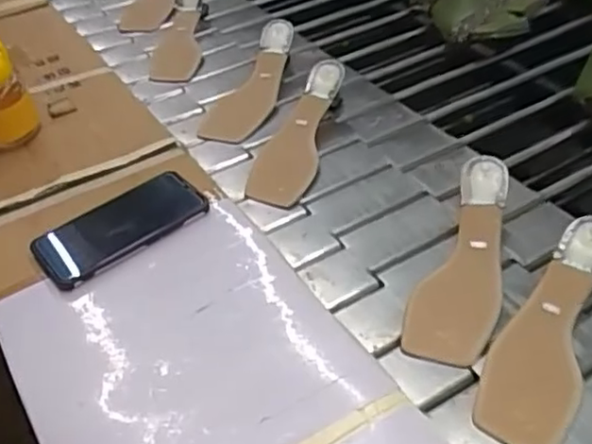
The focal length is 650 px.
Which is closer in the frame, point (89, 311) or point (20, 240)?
point (89, 311)

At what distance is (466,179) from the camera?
68.6 cm

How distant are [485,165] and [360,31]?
45.9 centimetres

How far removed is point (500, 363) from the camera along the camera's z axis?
55.8 cm

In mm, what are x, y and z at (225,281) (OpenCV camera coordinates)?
(-64, 54, 581)

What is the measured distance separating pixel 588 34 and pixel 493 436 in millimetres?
748

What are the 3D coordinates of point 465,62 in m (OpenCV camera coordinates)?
(0.251, -0.236, 0.966)

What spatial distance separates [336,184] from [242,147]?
0.459 ft

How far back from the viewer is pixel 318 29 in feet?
3.43

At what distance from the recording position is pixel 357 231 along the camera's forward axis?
687 mm

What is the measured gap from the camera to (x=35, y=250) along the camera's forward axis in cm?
60.6

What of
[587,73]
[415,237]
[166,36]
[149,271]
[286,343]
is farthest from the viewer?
[166,36]

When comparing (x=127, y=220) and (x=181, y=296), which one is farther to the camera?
(x=127, y=220)

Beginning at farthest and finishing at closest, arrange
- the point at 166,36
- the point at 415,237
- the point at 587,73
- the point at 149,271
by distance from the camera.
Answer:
the point at 166,36, the point at 587,73, the point at 415,237, the point at 149,271

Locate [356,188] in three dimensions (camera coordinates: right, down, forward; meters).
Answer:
(0.068, -0.038, 0.739)

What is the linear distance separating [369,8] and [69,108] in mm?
556

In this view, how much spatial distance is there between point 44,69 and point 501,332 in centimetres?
68.8

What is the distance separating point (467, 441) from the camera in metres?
0.51

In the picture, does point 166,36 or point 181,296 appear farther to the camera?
point 166,36

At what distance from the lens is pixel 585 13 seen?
101.7 cm

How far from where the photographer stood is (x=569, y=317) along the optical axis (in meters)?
0.57

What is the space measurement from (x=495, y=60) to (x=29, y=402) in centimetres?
76.2

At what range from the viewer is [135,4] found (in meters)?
1.15
